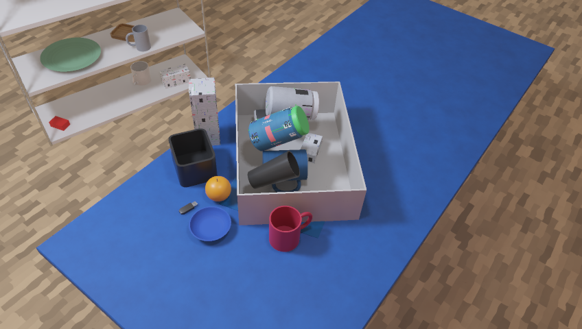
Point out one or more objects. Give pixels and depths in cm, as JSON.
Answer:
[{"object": "bin", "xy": [192, 152], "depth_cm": 131.3}, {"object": "jar", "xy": [292, 99], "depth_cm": 125.0}, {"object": "box", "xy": [204, 107], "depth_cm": 122.8}, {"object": "plug", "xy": [187, 208], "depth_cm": 118.1}]

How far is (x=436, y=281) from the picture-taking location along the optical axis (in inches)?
71.02

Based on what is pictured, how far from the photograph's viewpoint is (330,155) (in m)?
1.331

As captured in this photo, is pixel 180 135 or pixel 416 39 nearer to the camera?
pixel 180 135

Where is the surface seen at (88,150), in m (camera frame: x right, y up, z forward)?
(-0.928, 0.064, 2.165)

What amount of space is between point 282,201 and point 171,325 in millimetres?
360

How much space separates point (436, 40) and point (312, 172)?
81.5cm

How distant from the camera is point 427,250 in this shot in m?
1.893

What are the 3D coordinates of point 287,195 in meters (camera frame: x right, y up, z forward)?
(-0.007, -0.070, 1.090)

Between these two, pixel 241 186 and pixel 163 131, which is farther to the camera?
pixel 163 131

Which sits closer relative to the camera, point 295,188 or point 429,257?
point 295,188

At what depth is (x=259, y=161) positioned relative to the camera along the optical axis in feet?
4.275

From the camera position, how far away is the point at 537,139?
7.717ft

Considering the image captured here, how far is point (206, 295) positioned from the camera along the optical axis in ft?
3.404

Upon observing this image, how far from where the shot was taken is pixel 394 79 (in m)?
1.577

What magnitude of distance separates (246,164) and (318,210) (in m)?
0.264

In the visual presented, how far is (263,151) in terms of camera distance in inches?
47.52

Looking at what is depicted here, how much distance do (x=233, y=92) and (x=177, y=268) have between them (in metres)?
1.530
